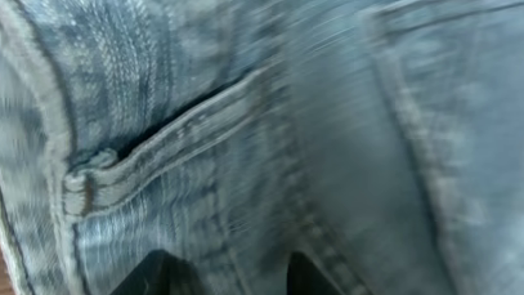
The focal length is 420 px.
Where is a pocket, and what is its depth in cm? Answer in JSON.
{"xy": [108, 179], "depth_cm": 12.2}
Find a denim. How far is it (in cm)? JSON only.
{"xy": [269, 74], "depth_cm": 14.8}
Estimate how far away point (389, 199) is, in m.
0.171
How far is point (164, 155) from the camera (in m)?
0.129
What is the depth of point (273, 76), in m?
0.149
